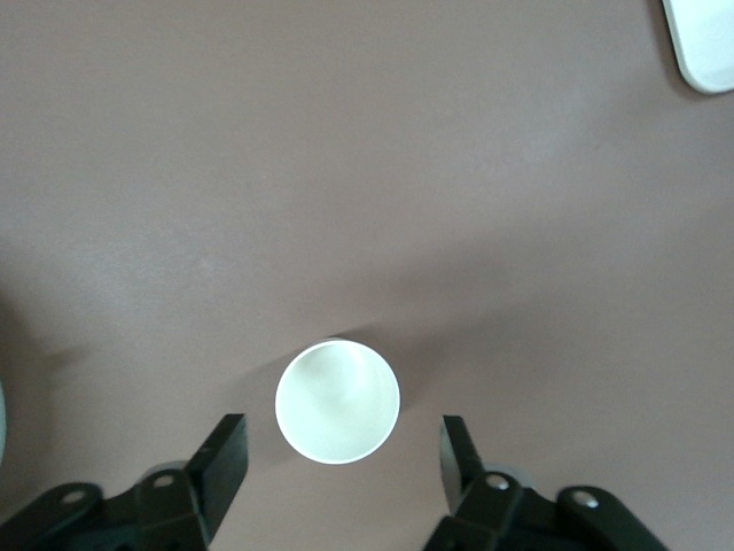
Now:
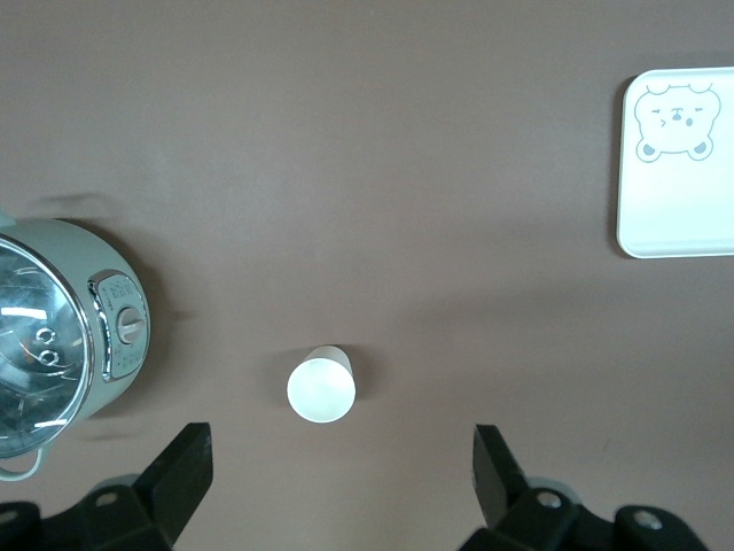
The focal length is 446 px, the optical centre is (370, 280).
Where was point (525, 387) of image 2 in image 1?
[627, 321]
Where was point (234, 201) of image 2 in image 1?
[112, 144]
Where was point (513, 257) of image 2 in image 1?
[556, 135]
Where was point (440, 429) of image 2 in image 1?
[528, 424]
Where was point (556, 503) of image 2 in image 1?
on the gripper
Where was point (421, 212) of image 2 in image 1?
[410, 99]
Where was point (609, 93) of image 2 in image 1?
out of view
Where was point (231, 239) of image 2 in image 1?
[120, 207]
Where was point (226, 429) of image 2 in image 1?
hidden
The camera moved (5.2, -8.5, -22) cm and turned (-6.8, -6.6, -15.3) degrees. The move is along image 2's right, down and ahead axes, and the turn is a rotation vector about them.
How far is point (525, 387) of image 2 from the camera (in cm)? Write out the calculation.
In image 1: (627, 321)
Lens distortion: small
Corrected for the turn = (627, 321) rotated by (6.8, 6.6, 15.3) degrees = (681, 347)
Shift in x = 681 - 525 = 156 px
Pixels from centre = 681 - 370 = 311 px
Depth = (focal length * move right - pixels from centre * move ahead) / shift = (446 * 5.2 - 311 * (-22)) / 156 = (2319.2 - (-6842)) / 156 = 9161.2 / 156 = 58.7 cm
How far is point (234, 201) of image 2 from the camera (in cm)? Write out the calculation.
In image 1: (112, 144)
Lens distortion: small
Corrected for the turn = (112, 144) rotated by (6.8, 6.6, 15.3) degrees = (216, 36)
Shift in y = 36 - 201 = -165 px
Pixels from centre = 36 - 280 = -244 px
Depth = (focal length * move down - pixels from centre * move ahead) / shift = (446 * (-8.5) - (-244) * (-22)) / (-165) = (-3791 - 5368) / (-165) = -9159 / (-165) = 55.5 cm
